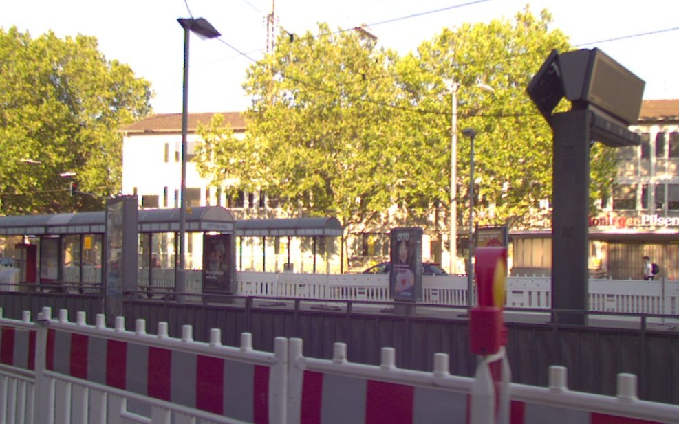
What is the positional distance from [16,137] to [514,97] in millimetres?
38718

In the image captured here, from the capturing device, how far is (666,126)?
52.3 m

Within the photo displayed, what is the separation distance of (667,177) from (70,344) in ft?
164

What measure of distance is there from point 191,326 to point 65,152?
59816 millimetres

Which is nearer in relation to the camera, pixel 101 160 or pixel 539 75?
pixel 539 75

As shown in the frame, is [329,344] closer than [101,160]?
Yes

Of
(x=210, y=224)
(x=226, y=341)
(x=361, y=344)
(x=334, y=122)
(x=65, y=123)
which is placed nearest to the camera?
(x=361, y=344)

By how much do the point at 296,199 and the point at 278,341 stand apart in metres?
40.0

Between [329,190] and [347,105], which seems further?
[329,190]

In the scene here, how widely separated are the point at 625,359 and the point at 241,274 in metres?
17.1

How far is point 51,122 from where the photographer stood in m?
60.4

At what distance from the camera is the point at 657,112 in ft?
178

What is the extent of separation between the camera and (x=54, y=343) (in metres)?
11.0

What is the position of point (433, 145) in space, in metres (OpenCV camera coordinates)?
(5.48, -3.83, 41.63)

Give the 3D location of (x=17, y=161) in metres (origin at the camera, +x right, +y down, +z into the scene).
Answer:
(-28.27, -4.28, 58.43)

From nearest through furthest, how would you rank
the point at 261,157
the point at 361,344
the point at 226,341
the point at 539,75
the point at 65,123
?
1. the point at 539,75
2. the point at 361,344
3. the point at 226,341
4. the point at 261,157
5. the point at 65,123

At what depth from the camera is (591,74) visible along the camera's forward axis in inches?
253

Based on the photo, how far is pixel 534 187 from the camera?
5329cm

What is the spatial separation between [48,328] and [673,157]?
50.8 metres

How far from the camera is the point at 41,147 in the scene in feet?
202

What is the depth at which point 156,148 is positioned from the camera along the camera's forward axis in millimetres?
57885

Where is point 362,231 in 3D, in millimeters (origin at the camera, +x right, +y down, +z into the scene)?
(1704, 1539, 54714)

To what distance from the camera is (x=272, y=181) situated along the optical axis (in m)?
47.6
